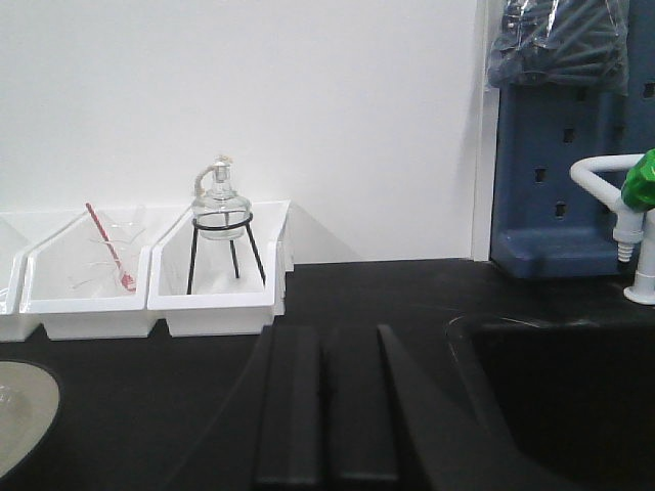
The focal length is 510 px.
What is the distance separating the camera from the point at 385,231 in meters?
0.821

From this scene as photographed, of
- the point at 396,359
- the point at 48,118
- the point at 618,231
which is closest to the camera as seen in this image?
the point at 396,359

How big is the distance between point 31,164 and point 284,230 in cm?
41.8

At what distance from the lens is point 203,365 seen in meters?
0.591

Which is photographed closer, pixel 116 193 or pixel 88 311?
pixel 88 311

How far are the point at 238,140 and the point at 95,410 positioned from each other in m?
0.420

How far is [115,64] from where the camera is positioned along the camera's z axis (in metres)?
0.740

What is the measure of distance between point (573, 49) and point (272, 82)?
401 millimetres

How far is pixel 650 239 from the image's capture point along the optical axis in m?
0.645

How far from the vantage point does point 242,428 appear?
7.8 cm

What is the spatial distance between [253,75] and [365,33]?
0.172 m

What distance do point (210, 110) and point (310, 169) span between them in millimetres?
173

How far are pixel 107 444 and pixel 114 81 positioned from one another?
508mm

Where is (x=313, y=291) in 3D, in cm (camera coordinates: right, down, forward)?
(-1.9, 9.1, 74.9)

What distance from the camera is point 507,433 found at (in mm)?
466

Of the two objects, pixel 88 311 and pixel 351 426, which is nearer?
pixel 351 426

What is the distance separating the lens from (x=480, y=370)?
0.552m

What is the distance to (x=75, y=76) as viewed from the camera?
0.747 metres

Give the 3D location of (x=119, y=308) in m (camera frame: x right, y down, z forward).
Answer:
(-0.251, 0.096, 0.618)

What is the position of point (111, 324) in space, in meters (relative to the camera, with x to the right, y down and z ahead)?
(-0.272, 0.121, 0.646)

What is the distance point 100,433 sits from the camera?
0.499m

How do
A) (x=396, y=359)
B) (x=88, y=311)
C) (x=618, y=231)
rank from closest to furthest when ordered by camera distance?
1. (x=396, y=359)
2. (x=618, y=231)
3. (x=88, y=311)
